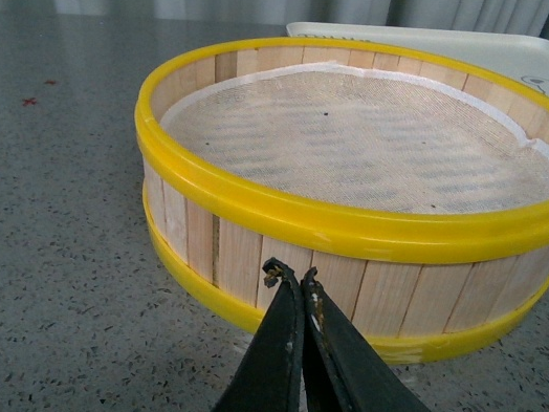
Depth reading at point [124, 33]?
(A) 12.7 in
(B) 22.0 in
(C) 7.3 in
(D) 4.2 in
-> B
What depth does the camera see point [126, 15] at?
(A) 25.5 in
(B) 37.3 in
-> A
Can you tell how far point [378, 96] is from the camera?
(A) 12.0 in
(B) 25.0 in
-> A
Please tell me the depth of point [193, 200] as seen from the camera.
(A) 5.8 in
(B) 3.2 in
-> A
